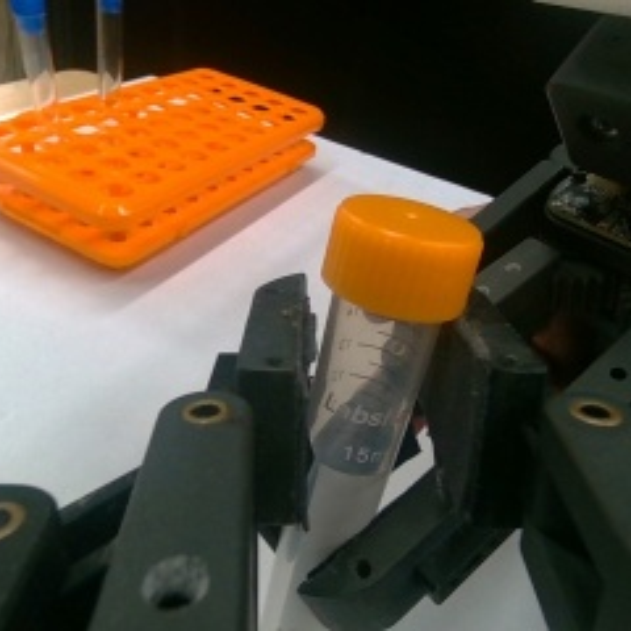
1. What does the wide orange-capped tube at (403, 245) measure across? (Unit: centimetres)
It's about 2.0 cm across.
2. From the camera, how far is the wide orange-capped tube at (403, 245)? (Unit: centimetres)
7.4 cm or so.
